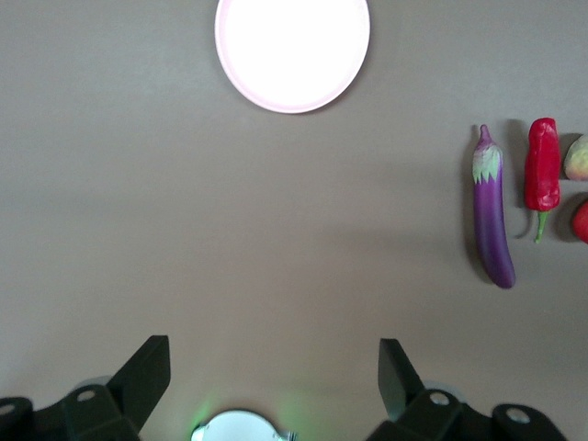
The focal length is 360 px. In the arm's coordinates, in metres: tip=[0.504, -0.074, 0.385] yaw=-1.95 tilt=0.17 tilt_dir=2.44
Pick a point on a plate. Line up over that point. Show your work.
Plate: at (290, 54)
Going straight down, the gripper lands at: (304, 200)
Error right in the image ≈ -0.013 m
Error up in the image ≈ 0.204 m
Image right, in the arm's axes = (cos(yaw), sin(yaw)) = (cos(-1.95), sin(-1.95)) = (-0.370, -0.929)
Image up, in the arm's axes = (-sin(yaw), cos(yaw)) = (0.929, -0.370)
Move = error right * image right + error up * image up = -0.013 * (-0.370, -0.929) + 0.204 * (0.929, -0.370) = (0.194, -0.063) m
New position = tip + move = (0.504, -0.074) + (0.194, -0.063) = (0.698, -0.137) m
Distance to move = sqrt(0.194^2 + (-0.063)^2) = 0.204 m
Lined up before the move (within 0.02 m)? 0.204 >= 0.02, so no
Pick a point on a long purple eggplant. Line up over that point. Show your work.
Long purple eggplant: at (489, 213)
Going straight down, the gripper lands at: (304, 200)
Error right in the image ≈ 0.265 m
Error up in the image ≈ -0.016 m
Image right, in the arm's axes = (cos(yaw), sin(yaw)) = (cos(-1.95), sin(-1.95)) = (-0.370, -0.929)
Image up, in the arm's axes = (-sin(yaw), cos(yaw)) = (0.929, -0.370)
Move = error right * image right + error up * image up = 0.265 * (-0.370, -0.929) + (-0.016) * (0.929, -0.370) = (-0.113, -0.240) m
New position = tip + move = (0.504, -0.074) + (-0.113, -0.240) = (0.391, -0.314) m
Distance to move = sqrt((-0.113)^2 + (-0.240)^2) = 0.265 m
Lined up before the move (within 0.02 m)? 0.265 >= 0.02, so no
